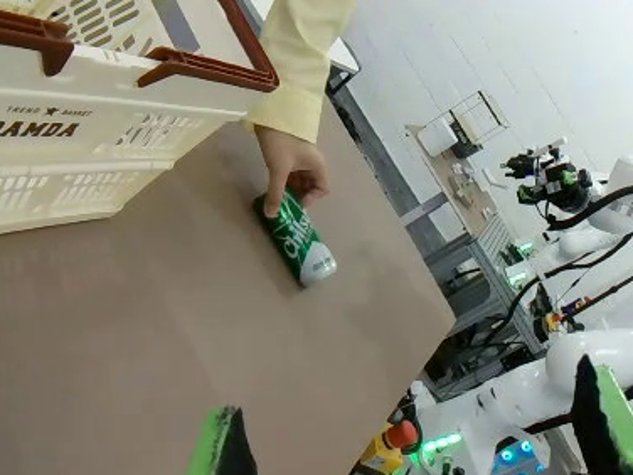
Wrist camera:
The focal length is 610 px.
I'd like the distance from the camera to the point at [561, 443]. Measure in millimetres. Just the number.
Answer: 3119
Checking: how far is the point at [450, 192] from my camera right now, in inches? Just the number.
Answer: 110.6
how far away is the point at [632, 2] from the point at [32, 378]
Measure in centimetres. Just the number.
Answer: 447.5
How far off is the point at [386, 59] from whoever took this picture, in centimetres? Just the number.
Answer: 458.3
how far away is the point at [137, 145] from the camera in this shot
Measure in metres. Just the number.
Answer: 0.432
